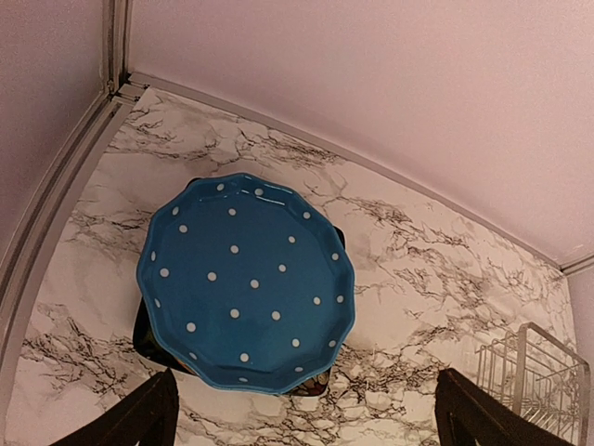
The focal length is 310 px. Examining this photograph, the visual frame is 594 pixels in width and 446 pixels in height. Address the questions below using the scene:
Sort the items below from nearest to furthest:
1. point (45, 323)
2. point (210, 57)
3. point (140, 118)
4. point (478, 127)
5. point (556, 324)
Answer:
point (45, 323)
point (140, 118)
point (210, 57)
point (478, 127)
point (556, 324)

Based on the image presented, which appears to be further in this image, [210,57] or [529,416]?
[529,416]

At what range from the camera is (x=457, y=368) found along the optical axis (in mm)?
390

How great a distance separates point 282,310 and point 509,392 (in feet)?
1.51

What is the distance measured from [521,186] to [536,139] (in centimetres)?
12.1

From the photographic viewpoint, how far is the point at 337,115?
439 millimetres

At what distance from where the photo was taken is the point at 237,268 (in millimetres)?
266

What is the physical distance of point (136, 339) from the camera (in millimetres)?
230

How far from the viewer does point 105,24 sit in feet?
0.95

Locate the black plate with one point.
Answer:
(148, 335)

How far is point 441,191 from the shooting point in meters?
0.54

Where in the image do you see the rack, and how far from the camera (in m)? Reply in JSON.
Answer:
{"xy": [538, 381], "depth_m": 0.464}

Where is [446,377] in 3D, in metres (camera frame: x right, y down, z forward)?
(0.046, 0.047, 0.085)

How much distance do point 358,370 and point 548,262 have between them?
2.229ft

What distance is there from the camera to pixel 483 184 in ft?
1.68

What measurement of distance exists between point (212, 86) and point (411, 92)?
0.930 feet

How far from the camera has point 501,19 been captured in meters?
0.26

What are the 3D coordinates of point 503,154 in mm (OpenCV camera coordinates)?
(336, -125, 442)

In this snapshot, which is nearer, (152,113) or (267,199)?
(267,199)
